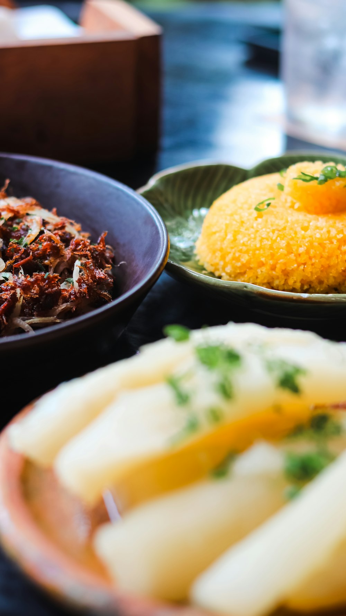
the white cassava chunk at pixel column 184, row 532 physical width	2.8 centimeters
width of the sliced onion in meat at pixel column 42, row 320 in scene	0.4 centimeters
